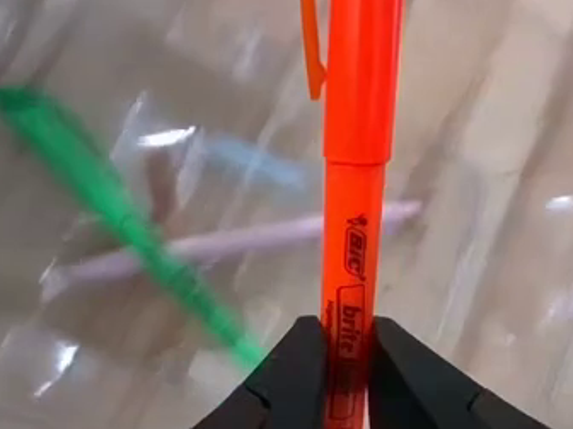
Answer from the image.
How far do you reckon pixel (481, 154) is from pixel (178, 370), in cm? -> My estimate is 17.5 cm.
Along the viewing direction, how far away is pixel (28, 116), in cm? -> 20.4 cm or so.
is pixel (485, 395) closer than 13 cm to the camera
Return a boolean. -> true
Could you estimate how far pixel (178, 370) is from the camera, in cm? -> 21.7 cm from the camera.
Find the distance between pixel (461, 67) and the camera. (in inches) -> It's about 10.7 in away.
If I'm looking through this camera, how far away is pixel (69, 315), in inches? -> Looks like 8.2 in.
